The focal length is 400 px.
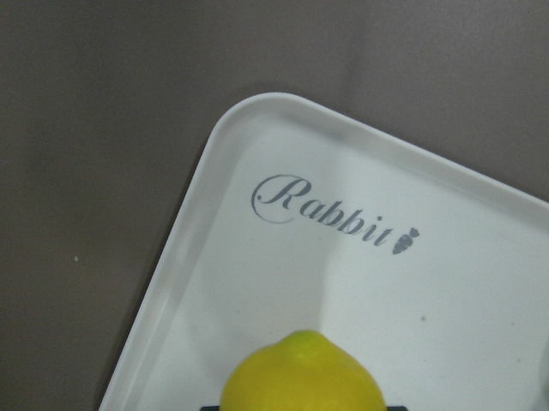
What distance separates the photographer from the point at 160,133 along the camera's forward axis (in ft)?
0.669

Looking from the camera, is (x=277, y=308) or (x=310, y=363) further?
(x=277, y=308)

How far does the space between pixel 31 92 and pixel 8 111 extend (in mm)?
15

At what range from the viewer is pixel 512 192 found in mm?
198

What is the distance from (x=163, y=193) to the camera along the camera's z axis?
206 millimetres

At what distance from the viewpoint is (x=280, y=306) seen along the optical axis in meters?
0.209

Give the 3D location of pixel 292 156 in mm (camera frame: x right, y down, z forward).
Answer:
(9, -27, 204)

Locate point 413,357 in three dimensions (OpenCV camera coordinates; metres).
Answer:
(0.074, 0.080, 0.212)

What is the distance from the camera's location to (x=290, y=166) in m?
0.205

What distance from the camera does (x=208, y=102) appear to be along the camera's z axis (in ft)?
0.667

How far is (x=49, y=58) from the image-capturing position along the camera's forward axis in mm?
200

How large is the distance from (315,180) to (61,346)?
0.523 ft

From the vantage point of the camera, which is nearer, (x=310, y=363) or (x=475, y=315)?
(x=310, y=363)

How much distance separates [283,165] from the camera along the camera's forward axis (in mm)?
205

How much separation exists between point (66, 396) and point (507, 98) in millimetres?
280

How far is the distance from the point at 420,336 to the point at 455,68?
14.1 cm

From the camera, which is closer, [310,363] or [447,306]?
[310,363]

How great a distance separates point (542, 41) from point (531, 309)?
0.462ft

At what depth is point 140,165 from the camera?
20.5cm

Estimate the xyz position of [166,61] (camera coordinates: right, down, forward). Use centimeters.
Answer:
(-5.5, -7.4, 20.2)

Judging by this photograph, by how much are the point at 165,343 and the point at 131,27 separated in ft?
0.535
